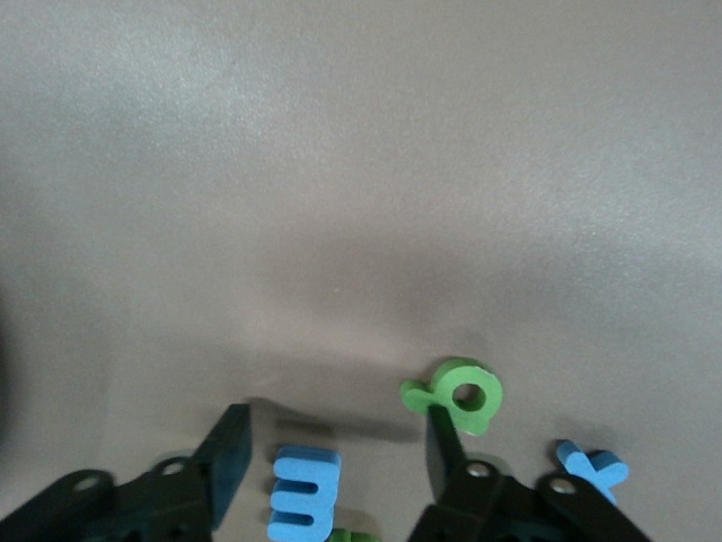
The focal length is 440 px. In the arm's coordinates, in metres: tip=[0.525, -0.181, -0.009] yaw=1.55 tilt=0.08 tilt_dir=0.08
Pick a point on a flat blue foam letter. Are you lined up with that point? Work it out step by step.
Flat blue foam letter: pixel (302, 498)
Spot straight below the gripper: (337, 441)
Gap right in the picture ≈ -0.013 m
Gap up in the picture ≈ -0.018 m
Picture right, in the arm's axes = (cos(yaw), sin(yaw)) = (cos(1.55), sin(1.55)) = (0.021, 1.000)
Picture up, in the arm's axes = (-sin(yaw), cos(yaw)) = (-1.000, 0.021)
Move = gap right × picture right + gap up × picture up = -0.013 × (0.021, 1.000) + (-0.018) × (-1.000, 0.021) = (0.018, -0.013) m
Target = tip + move = (0.525, -0.181) + (0.018, -0.013) = (0.543, -0.194) m
Distance to move = √(0.018² + (-0.013)²) = 0.022 m
Lined up (within 0.02 m)? 0.022 ≥ 0.02, so no
